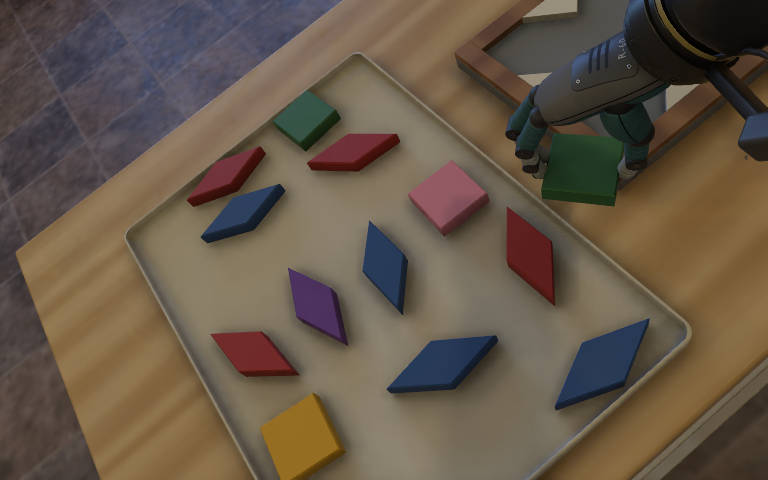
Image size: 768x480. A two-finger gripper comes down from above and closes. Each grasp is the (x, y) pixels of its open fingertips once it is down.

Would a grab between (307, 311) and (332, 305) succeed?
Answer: No

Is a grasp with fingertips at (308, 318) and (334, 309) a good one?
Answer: No

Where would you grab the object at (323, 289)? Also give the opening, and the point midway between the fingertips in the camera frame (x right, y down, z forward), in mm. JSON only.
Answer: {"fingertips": [[289, 319], [350, 297]], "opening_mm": 58, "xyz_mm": [-56, 60, 537]}

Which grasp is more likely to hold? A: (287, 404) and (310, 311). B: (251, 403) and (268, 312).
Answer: B

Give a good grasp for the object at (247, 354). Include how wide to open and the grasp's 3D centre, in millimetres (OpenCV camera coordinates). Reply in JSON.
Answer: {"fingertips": [[251, 389], [263, 324]], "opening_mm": 58, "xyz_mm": [-109, 101, 532]}

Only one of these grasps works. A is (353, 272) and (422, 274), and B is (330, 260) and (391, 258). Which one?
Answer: A

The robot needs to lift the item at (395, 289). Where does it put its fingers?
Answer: [[356, 271], [420, 269]]

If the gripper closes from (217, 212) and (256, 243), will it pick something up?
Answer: Yes

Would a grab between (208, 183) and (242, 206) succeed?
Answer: No

